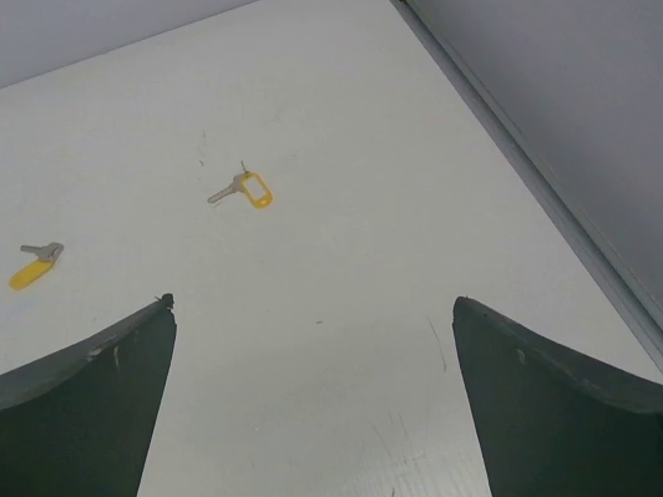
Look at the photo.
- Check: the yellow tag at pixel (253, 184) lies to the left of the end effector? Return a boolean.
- true
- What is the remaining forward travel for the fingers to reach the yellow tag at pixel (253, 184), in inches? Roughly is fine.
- 11 in
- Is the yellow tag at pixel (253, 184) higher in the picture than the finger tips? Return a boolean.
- true
